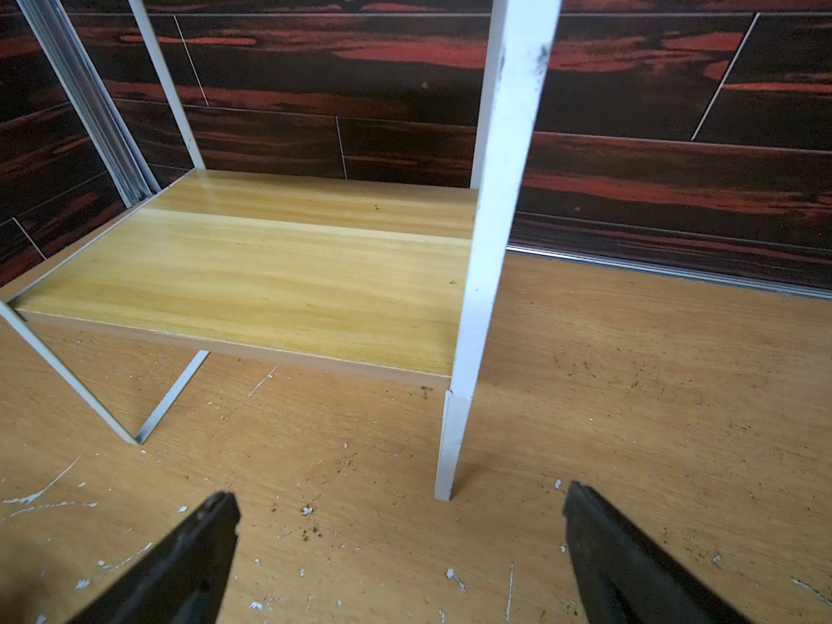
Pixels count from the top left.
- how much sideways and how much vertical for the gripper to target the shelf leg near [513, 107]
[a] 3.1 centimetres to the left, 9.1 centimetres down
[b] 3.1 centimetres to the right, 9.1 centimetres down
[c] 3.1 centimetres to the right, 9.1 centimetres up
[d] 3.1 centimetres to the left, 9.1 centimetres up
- c
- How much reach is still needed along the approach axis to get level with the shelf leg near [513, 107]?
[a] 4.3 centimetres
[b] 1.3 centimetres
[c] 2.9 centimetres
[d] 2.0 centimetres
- a
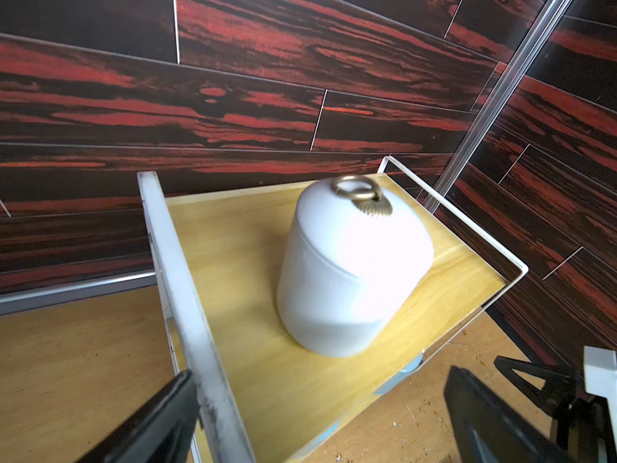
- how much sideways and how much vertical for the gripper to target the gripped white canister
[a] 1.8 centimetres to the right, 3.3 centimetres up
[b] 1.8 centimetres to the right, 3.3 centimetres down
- a
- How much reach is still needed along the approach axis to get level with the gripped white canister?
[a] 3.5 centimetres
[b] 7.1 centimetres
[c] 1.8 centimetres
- a
